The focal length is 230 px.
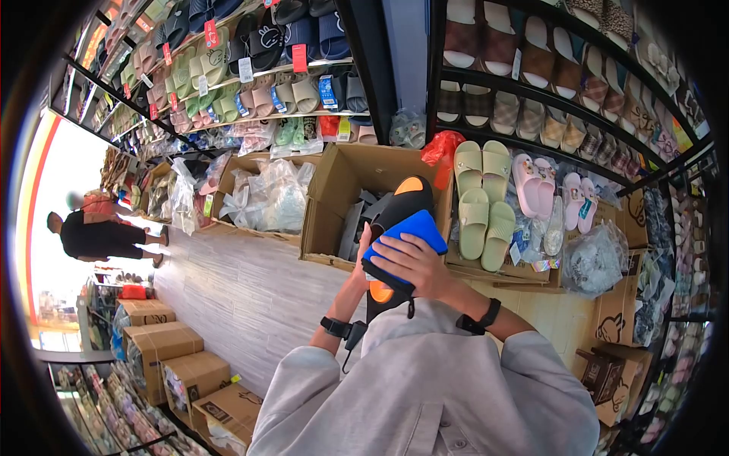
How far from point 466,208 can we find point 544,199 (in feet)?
1.006

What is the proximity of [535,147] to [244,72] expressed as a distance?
1084mm

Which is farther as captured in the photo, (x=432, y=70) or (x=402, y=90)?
(x=402, y=90)

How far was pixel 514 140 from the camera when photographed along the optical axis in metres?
0.683

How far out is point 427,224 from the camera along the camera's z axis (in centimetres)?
40.8

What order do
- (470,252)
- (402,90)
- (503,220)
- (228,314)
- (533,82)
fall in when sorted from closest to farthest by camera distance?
(533,82) < (503,220) < (470,252) < (402,90) < (228,314)

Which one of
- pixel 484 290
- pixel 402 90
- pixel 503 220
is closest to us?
pixel 503 220

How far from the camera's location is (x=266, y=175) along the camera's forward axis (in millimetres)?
1176

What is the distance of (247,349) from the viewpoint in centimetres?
171.1

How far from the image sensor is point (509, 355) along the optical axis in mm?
353

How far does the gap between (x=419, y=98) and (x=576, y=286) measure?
1061 mm

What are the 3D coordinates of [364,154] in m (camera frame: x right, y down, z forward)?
(-0.020, -0.336, 0.953)

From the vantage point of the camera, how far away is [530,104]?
55.4 cm

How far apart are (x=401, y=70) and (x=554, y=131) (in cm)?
62.6

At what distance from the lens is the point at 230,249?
6.258ft

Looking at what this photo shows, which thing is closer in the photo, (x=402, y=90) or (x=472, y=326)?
(x=472, y=326)

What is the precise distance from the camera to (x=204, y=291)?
1879mm

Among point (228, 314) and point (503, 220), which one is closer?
point (503, 220)

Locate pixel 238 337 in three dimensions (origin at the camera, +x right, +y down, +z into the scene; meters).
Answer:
(-1.182, 0.934, 1.712)

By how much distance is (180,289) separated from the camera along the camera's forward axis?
76.55 inches

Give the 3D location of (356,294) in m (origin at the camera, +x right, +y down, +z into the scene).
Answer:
(-0.027, 0.131, 0.495)

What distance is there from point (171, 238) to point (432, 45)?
315.4 centimetres

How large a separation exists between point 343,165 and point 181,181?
1.238 m
